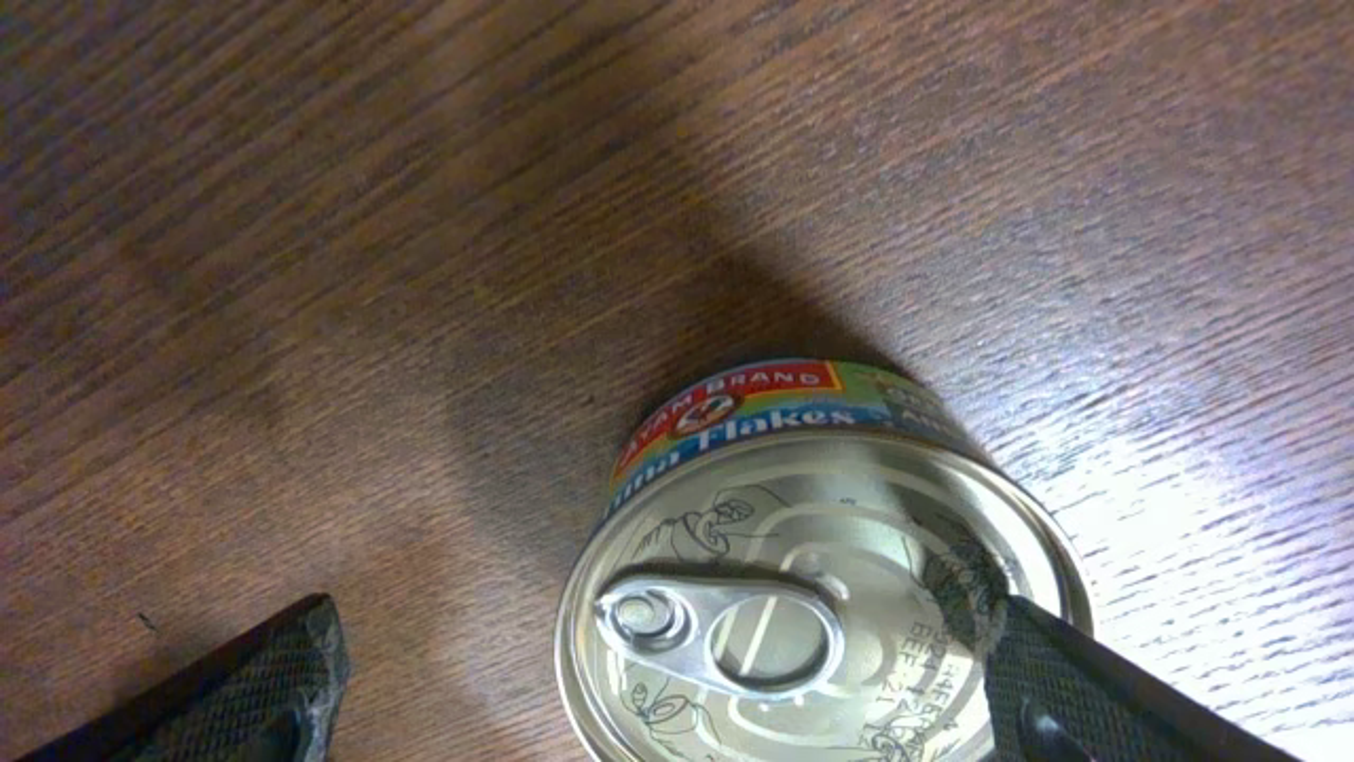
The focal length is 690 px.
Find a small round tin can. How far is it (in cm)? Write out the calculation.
Location: (815, 540)
Endpoints: (580, 560), (1075, 560)
Size in the image = 1075 - 580 = 495 px
Actual size ≈ 6.8 cm
Distance from the camera = focal length · actual size / size in the image = 690 · 6.8 / 495 = 9.5 cm
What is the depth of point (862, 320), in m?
0.115
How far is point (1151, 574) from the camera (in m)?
0.130
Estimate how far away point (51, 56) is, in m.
0.106
